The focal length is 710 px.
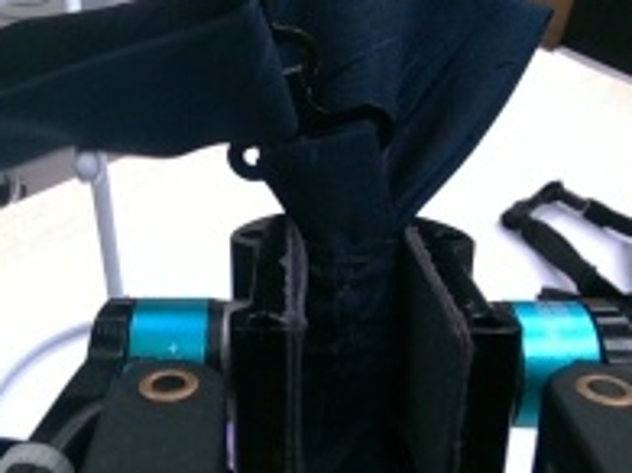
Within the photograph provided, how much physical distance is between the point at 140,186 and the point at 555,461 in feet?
1.33

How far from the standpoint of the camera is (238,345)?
0.256ft

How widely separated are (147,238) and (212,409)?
0.35 m

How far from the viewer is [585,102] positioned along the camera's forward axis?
0.60 m

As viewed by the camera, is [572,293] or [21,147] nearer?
[21,147]

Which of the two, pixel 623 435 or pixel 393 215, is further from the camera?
pixel 393 215

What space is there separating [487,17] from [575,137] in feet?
1.62

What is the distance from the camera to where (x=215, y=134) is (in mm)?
82

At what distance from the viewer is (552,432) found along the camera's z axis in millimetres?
70

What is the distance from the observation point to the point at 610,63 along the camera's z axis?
6.975 feet

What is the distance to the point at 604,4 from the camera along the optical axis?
2.06 metres

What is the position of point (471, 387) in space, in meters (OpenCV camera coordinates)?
(0.017, 0.016, 0.077)

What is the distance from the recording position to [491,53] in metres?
0.09

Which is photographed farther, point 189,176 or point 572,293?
point 189,176

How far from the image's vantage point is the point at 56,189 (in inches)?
18.32

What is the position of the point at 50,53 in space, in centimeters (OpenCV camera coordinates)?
(-3.1, -2.1, 8.1)

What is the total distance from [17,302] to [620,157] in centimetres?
42.9

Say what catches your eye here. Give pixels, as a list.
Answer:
- navy bow tie [241,63]
